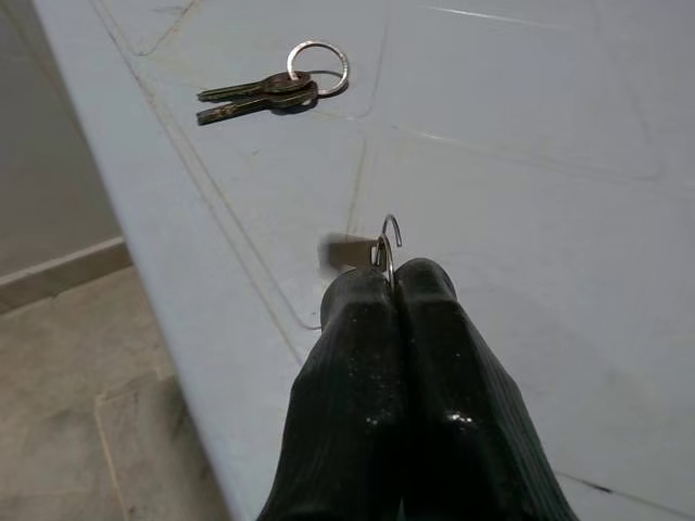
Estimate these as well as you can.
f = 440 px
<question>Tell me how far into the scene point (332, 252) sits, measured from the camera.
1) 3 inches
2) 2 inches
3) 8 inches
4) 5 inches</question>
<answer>4) 5 inches</answer>
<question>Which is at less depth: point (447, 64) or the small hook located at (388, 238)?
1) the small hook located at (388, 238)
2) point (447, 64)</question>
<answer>1) the small hook located at (388, 238)</answer>
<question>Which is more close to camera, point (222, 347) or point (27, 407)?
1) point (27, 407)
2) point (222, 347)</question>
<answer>2) point (222, 347)</answer>
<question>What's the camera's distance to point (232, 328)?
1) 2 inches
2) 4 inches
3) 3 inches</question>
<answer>2) 4 inches</answer>
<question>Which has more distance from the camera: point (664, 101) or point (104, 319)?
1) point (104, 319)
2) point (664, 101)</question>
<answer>1) point (104, 319)</answer>
